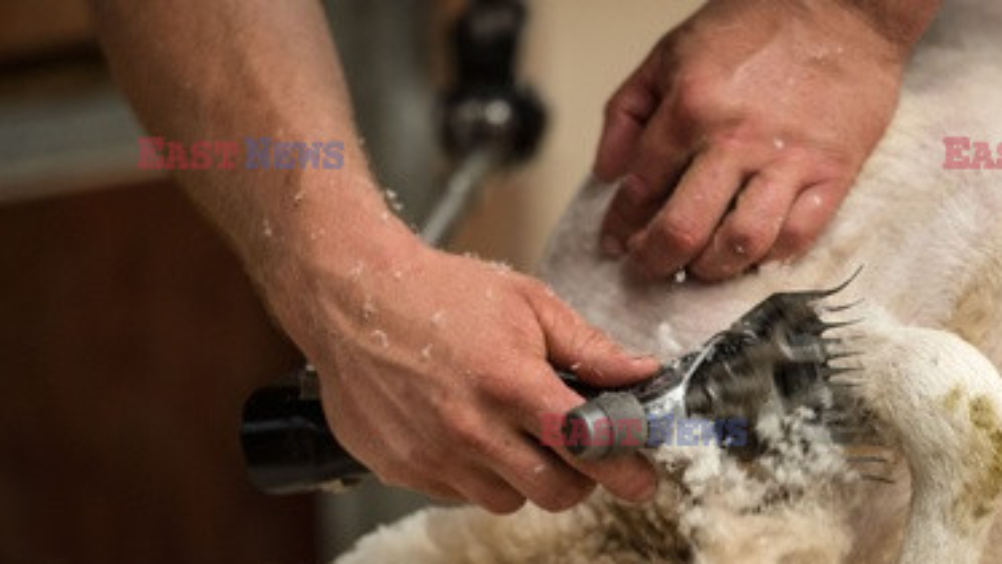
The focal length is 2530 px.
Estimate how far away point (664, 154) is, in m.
1.09
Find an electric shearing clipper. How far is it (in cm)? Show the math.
Position in the image: (608, 414)
Edges: (243, 452), (828, 366)
Apparent span = sqrt((828 - 243)**2 + (452 - 366)**2) = 591 px
True span ~ 22.5 cm
Distance from the camera = focal length * true span / apparent span = 2530 * 22.5 / 591 = 96.3 cm
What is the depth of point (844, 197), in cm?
108.7
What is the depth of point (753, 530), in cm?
100.9
